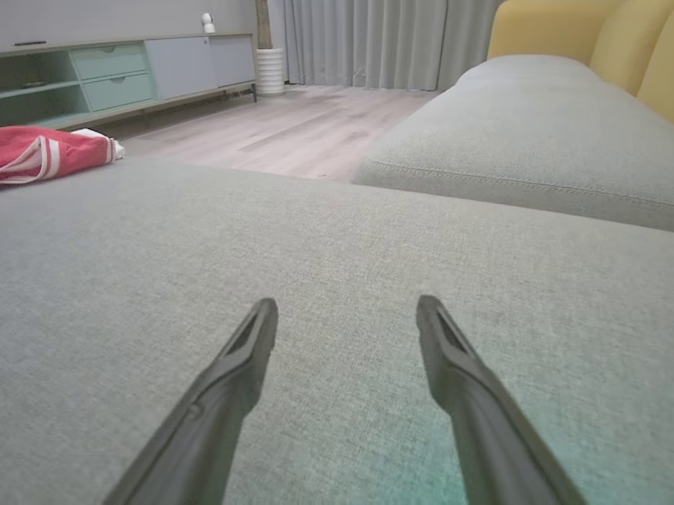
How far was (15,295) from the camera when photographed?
7.38 inches

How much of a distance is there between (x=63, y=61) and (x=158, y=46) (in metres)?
0.552

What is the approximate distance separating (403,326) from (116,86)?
2.410 metres

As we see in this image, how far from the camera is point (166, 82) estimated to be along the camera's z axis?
7.372ft

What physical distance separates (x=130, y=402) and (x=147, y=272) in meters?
0.090

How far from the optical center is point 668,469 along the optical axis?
0.097 metres

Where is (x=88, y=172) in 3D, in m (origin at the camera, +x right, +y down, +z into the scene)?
(-0.278, -0.090, 0.391)

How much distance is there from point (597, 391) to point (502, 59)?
233.3cm

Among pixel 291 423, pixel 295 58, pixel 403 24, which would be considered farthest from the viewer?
pixel 295 58

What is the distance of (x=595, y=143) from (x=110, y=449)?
623 millimetres

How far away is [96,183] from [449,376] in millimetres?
392

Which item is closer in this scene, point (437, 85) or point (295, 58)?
point (437, 85)

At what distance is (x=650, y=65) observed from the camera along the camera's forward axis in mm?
1071

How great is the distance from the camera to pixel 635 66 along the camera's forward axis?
117.9cm

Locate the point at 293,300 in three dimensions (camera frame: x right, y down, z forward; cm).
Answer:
(-2.1, 2.4, 17.0)

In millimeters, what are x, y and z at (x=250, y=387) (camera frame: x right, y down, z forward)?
(-21, 32, 80)

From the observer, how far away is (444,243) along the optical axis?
0.718ft

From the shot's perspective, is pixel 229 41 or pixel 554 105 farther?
pixel 229 41

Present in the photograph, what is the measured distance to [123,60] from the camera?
197.6 cm

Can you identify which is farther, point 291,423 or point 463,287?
point 463,287

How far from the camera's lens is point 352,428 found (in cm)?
11.3

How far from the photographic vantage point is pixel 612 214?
41.3cm

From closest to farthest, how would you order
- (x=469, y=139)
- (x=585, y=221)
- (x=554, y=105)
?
(x=585, y=221)
(x=469, y=139)
(x=554, y=105)
